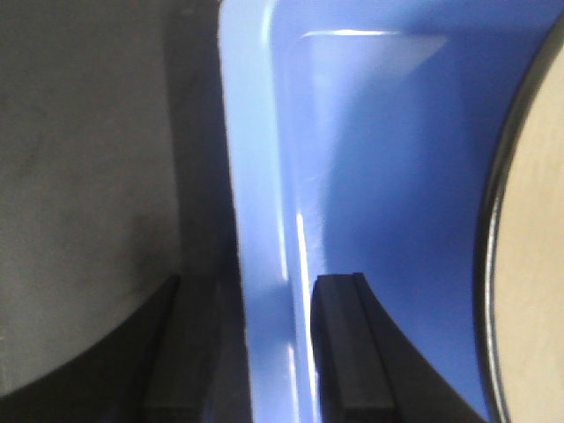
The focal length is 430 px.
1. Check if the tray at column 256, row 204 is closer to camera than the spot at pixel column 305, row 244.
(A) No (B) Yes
B
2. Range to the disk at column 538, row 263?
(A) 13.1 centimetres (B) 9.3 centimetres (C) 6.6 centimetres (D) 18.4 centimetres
A
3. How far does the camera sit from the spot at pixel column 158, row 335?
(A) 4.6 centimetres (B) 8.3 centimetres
B
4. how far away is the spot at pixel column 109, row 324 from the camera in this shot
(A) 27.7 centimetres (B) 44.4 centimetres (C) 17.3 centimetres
C
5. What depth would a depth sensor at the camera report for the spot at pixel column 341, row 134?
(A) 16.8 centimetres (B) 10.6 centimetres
A
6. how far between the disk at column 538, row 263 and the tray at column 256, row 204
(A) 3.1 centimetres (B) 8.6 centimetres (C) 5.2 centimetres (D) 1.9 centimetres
B
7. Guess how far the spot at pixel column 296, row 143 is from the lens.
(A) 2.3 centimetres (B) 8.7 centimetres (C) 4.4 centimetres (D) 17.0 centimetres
D
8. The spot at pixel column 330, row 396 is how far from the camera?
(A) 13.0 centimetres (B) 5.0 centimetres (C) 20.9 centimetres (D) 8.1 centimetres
D
